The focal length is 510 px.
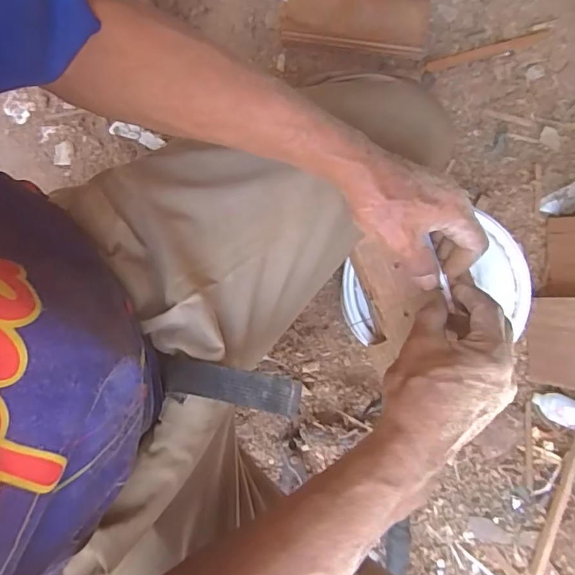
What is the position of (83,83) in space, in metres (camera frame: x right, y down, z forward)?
(-0.137, -0.137, 0.318)

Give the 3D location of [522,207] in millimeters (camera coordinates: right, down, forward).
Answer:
(327, -116, 717)

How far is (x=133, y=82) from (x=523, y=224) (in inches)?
23.19

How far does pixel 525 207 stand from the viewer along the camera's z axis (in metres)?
0.718

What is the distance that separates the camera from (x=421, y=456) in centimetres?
35.5

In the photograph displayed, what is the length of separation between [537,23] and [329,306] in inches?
21.35

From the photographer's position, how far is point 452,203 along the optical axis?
0.395 metres

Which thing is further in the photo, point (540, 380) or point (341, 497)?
point (540, 380)

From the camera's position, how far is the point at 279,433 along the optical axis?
0.707 m

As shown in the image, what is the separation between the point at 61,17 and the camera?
27.1cm

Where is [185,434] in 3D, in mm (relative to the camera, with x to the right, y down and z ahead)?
(-74, 102, 375)

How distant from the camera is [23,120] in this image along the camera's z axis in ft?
2.377

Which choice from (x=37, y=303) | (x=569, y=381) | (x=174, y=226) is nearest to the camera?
(x=37, y=303)

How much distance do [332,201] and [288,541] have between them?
0.248 metres

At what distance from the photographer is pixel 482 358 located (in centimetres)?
36.0

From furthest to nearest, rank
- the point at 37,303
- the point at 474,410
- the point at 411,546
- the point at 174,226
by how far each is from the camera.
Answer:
the point at 411,546
the point at 174,226
the point at 474,410
the point at 37,303

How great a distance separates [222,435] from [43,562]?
15.8 centimetres

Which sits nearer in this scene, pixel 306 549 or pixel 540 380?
pixel 306 549

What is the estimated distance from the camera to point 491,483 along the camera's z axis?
0.692 meters

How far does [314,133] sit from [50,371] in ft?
0.771

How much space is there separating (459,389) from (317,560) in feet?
0.452

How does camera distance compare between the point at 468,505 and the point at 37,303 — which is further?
the point at 468,505

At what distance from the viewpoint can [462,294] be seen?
414 millimetres
